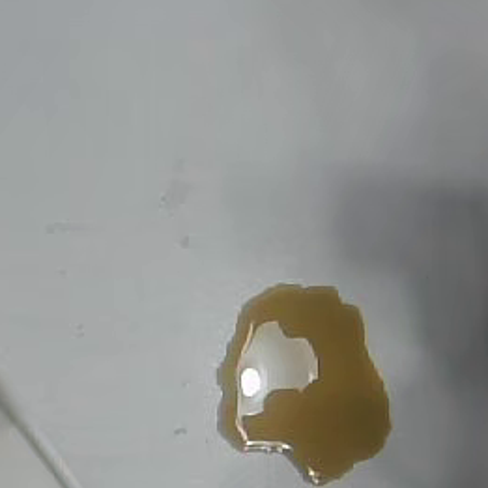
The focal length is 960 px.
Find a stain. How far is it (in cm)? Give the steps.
Position in the image: (301, 386)
Edge pixels: (304, 288), (304, 477)
Size in the image = 477 − 288 = 189 px
Actual size ≈ 6.9 cm
Distance = focal length × actual size / size in the image = 960 × 6.9 / 189 = 35.0 cm
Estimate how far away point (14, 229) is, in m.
0.286
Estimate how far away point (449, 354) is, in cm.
39.8
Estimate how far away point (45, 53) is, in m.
0.291
